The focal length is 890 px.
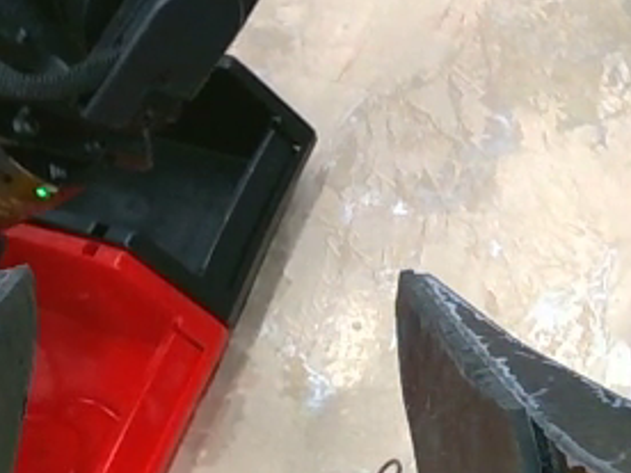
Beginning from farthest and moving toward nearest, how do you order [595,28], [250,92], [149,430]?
[595,28], [250,92], [149,430]

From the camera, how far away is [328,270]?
1.535 ft

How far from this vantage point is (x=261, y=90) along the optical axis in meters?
0.457

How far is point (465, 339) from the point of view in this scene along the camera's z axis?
4.40 inches

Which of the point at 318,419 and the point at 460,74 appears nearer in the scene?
the point at 318,419

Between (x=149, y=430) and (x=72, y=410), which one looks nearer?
(x=149, y=430)

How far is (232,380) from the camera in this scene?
44.2 centimetres

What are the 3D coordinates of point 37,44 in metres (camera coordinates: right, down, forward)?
(-0.081, -0.056, 0.251)

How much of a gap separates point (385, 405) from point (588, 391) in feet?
1.100

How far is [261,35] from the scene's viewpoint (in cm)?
56.3

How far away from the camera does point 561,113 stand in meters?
0.503

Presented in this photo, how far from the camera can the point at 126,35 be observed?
0.242 metres

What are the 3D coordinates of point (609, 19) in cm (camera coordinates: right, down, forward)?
(17.6, -13.1, 53.5)

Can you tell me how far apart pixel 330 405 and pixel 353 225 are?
0.100 m

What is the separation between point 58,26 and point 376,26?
32.3cm

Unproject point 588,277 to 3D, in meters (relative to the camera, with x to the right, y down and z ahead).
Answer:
(0.133, 0.019, 0.449)

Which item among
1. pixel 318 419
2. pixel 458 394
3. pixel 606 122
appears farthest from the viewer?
pixel 606 122

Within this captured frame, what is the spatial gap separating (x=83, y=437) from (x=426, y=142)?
0.239 metres

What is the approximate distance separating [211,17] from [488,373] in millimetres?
176

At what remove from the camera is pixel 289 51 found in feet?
1.813

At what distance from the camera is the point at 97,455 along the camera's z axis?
427 millimetres

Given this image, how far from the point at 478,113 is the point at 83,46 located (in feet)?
0.997

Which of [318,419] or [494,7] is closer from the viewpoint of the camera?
[318,419]
